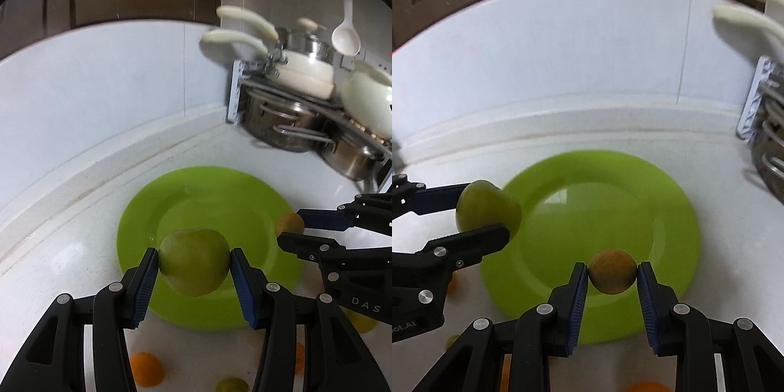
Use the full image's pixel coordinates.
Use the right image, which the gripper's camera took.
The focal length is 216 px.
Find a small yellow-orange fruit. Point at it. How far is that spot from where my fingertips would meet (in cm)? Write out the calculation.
Where the fingertips would meet: at (614, 269), depth ≈ 12.9 cm
Small yellow-orange fruit: at (612, 272), depth ≈ 11.3 cm
Ahead = object depth - fingertip depth = 11.3 - 12.9 = -1.6 cm
Right of the fingertips ≈ -0.1 cm
Down from the fingertips ≈ -0.2 cm
Total distance = √(ahead² + right² + down²) = √((-1.6)² + (-0.1)² + (-0.2)²) = 1.6 cm
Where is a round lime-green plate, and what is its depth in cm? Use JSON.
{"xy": [644, 193], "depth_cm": 23.7}
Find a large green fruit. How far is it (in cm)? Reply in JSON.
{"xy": [488, 209], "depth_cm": 12.0}
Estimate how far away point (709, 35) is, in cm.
21.5
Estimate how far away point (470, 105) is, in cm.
27.4
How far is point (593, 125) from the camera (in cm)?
32.4
